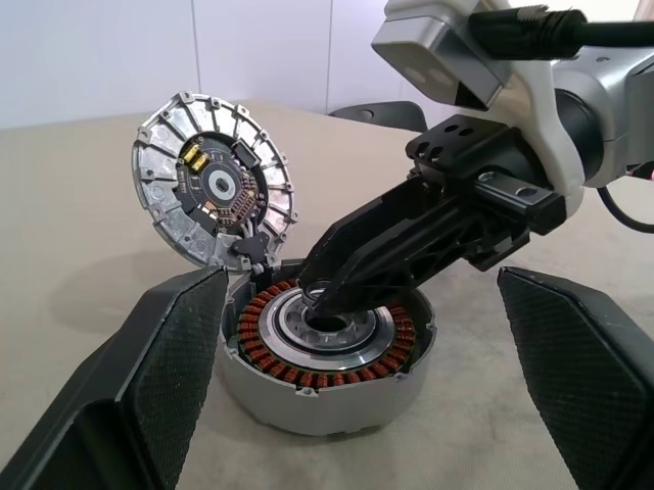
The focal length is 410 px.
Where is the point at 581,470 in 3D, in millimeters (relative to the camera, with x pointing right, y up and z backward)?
(45, -39, -70)

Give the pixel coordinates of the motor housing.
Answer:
(326, 396)

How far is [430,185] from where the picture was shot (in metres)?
0.17

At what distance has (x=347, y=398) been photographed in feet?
0.45

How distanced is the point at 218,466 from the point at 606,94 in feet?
0.66

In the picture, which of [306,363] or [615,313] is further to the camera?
[306,363]

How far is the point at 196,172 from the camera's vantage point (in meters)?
0.18

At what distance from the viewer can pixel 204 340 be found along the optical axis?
8.6 centimetres

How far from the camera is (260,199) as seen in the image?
0.676ft

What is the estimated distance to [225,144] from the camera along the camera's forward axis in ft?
0.64

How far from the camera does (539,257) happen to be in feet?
0.90

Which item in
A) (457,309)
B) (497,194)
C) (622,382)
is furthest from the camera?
(457,309)

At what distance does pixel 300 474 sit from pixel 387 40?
15.1cm

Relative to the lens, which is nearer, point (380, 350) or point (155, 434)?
point (155, 434)

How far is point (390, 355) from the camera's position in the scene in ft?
0.51

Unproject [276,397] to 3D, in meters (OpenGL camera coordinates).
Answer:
(-0.017, -0.052, -0.141)

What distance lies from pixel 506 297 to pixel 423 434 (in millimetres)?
77

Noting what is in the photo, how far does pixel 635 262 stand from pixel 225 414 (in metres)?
0.29
